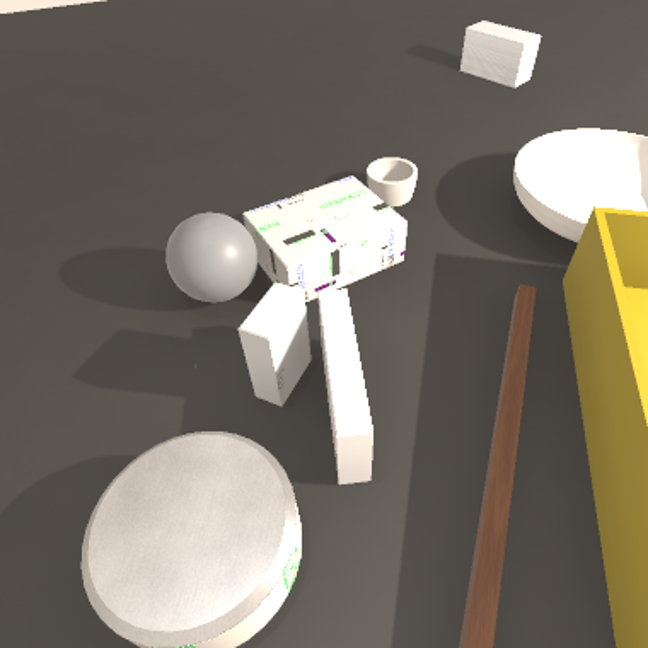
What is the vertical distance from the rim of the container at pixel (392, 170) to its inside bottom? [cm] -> 1.8
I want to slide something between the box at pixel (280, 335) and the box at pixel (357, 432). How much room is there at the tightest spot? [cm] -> 0.7
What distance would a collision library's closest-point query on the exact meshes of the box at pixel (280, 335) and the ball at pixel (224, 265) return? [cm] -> 4.5
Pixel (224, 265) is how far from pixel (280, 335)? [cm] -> 7.7
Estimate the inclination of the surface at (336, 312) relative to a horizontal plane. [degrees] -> 0
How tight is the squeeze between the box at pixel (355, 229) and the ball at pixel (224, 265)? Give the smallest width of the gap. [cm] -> 0.5
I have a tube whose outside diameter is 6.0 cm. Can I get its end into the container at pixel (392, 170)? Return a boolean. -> false
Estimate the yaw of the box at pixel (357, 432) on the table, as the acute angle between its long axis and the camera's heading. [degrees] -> 3
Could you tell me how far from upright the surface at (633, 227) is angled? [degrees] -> 0
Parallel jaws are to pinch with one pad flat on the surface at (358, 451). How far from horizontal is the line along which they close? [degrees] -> 0
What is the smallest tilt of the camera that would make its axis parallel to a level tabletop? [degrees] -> 47
